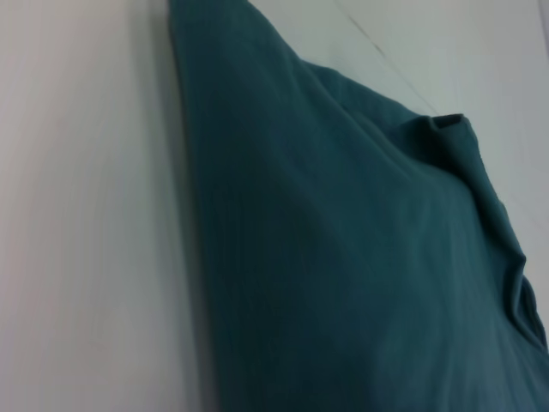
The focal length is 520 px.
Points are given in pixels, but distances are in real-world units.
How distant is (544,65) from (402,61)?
0.606 metres

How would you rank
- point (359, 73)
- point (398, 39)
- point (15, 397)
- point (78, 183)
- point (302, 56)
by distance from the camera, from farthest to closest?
point (398, 39), point (359, 73), point (302, 56), point (78, 183), point (15, 397)

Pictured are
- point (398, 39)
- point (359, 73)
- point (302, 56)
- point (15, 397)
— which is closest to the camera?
point (15, 397)

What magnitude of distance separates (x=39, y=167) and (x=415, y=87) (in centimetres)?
32.1

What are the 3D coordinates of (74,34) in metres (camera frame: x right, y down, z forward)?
(-0.065, -0.058, 0.176)

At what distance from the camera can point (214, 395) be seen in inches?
7.20

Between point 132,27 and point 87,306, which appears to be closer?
point 87,306

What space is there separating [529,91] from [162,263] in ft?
2.339

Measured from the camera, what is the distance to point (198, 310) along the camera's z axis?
0.612 ft

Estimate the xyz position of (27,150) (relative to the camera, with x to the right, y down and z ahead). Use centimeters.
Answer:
(-7.0, -1.7, 15.4)

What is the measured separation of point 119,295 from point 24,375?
36mm

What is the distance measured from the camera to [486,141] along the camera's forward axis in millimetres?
518

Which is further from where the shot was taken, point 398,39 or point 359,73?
point 398,39

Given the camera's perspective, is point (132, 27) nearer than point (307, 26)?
Yes

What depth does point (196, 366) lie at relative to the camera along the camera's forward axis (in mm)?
179

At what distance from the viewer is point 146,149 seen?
187 mm

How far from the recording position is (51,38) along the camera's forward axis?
0.555 feet

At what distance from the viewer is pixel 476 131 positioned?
1.643 ft

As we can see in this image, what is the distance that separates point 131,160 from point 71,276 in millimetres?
46

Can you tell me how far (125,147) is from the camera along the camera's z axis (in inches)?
7.09

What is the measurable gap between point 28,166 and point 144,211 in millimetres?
40

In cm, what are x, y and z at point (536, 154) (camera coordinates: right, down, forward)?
(34.2, -7.1, 67.5)

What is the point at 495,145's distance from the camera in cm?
53.7
